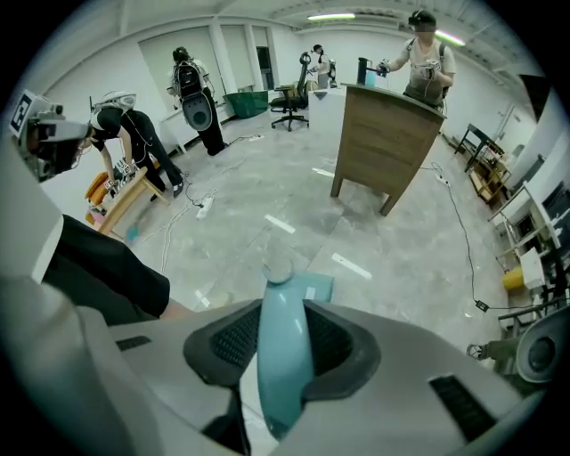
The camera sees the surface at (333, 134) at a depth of 158 cm.
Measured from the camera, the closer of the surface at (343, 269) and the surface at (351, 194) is the surface at (343, 269).
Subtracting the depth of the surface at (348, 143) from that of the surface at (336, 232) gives 23 cm.
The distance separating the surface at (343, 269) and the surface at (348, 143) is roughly 72 cm.
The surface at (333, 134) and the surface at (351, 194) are 123 cm apart.
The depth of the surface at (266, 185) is 116 cm.
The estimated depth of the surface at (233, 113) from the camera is 254 cm.
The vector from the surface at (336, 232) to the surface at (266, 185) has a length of 72 cm.
